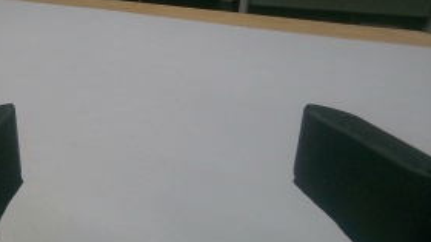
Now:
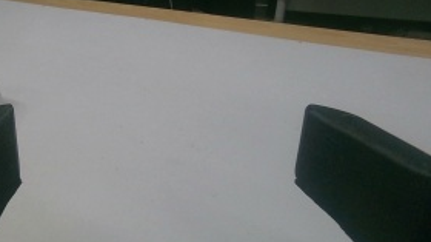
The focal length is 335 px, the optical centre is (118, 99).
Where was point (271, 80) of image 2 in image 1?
[222, 63]
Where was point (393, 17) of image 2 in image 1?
[345, 10]
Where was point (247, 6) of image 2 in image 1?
[212, 1]
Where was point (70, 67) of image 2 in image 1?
[34, 55]
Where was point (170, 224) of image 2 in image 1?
[124, 188]
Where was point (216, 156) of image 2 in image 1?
[168, 129]
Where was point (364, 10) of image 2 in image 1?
[320, 3]
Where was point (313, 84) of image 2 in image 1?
[259, 64]
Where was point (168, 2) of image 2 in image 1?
out of view
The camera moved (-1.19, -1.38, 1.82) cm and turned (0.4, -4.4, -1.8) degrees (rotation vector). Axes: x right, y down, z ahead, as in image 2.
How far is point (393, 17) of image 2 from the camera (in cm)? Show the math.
Match in image 1: (345, 10)
Lens distortion: small
With the camera's turn undone = (345, 10) rotated by (-0.4, 4.4, 1.8) degrees = (387, 15)
Disparity in x = 387 - 393 = -6 px, too small to triangulate
Depth ≈ 152.1 cm
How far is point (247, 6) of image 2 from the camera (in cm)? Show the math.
Match in image 1: (212, 1)
Lens distortion: small
With the camera's turn undone = (212, 1) rotated by (-0.4, 4.4, 1.8) degrees = (243, 5)
Disparity in x = 243 - 247 = -4 px, too small to triangulate
Depth ≈ 174.8 cm
